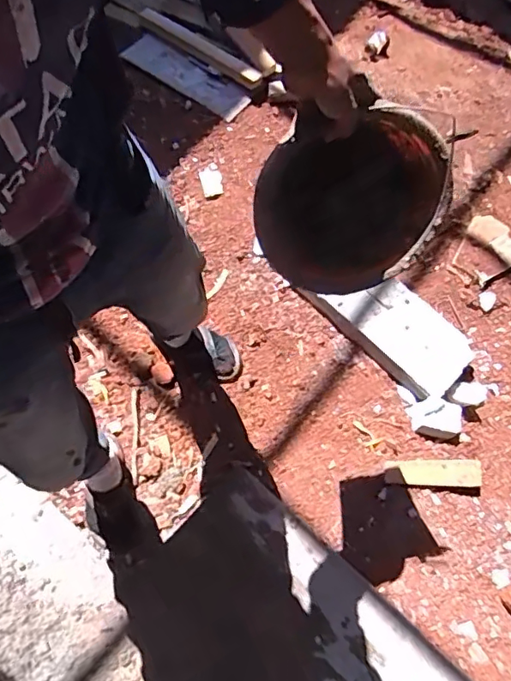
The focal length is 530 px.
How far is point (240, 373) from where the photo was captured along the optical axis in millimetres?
1375

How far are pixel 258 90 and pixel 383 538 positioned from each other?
4.586 ft

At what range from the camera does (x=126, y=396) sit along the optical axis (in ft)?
4.444

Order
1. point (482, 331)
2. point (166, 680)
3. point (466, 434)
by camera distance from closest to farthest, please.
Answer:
point (166, 680) < point (466, 434) < point (482, 331)

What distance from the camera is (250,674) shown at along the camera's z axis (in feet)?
3.559

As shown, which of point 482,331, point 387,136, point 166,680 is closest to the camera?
point 387,136

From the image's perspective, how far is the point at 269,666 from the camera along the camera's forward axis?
109.0 centimetres

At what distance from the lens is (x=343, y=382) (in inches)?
54.31

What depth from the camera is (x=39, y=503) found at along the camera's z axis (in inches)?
48.26

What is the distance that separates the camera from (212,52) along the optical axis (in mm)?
1730

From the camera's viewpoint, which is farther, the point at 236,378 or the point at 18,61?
the point at 236,378

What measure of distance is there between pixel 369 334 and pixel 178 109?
956 millimetres

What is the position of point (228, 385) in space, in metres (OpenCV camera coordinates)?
(-0.070, 0.116, 1.358)

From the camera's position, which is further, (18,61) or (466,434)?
(466,434)

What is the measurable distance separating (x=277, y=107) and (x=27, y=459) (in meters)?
1.409

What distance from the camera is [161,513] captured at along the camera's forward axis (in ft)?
4.051

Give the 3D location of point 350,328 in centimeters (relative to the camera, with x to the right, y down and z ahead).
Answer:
(25.4, -3.1, 141.2)

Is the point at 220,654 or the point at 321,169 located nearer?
the point at 321,169

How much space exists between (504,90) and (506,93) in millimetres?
13

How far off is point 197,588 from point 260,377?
52.1 centimetres

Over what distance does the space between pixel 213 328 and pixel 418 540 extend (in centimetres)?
73.8

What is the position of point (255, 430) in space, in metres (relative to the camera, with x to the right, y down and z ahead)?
(0.001, 0.227, 1.321)

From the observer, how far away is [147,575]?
1.170m
